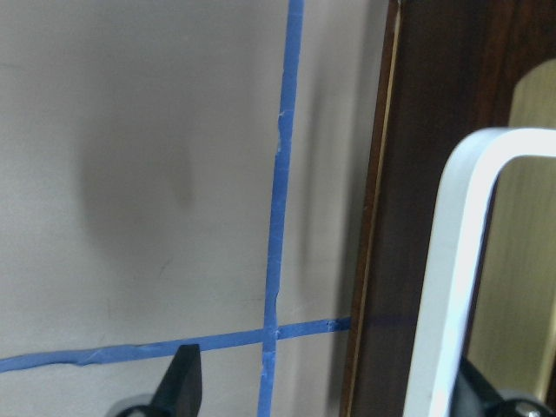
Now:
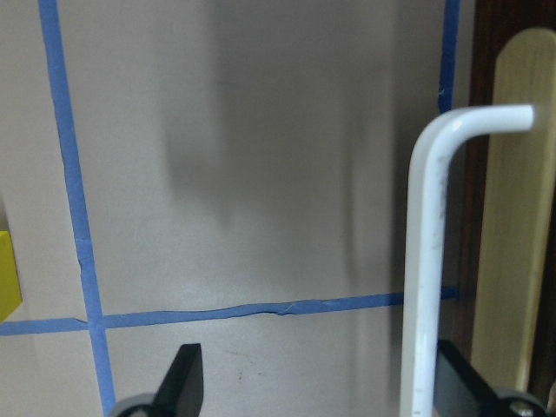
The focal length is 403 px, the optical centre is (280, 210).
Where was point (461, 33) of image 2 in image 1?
[304, 53]
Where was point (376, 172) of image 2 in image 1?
[208, 194]
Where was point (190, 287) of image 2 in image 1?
out of view
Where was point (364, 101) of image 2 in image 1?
[195, 111]
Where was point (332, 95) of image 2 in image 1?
[156, 99]
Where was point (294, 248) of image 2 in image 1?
[100, 280]
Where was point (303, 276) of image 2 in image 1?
[112, 316]
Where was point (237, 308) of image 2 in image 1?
[17, 359]
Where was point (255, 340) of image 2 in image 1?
[43, 400]
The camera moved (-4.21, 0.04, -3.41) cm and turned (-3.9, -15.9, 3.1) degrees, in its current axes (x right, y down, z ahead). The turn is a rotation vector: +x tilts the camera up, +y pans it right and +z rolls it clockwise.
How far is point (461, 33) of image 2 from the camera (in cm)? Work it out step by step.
Same point in image 1: (304, 53)
Lens distortion: small
With the camera's turn undone = (304, 53) rotated by (3.9, 15.9, -3.1) degrees = (413, 6)
Shift in x = 413 - 461 = -48 px
Pixels from centre = 413 - 280 = 133 px
Depth = (focal length * move right - pixels from centre * move ahead) / shift = (403 * (-4.21) - 133 * (-3.41)) / (-48) = (-1696.63 - (-453.53)) / (-48) = -1243.1 / (-48) = 25.9 cm
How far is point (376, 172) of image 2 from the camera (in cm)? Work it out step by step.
Same point in image 1: (208, 194)
Lens distortion: small
With the camera's turn undone = (208, 194) rotated by (3.9, 15.9, -3.1) degrees = (319, 167)
Shift in x = 319 - 376 = -57 px
Pixels from centre = 319 - 280 = 39 px
Depth = (focal length * move right - pixels from centre * move ahead) / shift = (403 * (-4.21) - 39 * (-3.41)) / (-57) = (-1696.63 - (-132.99)) / (-57) = -1563.64 / (-57) = 27.4 cm
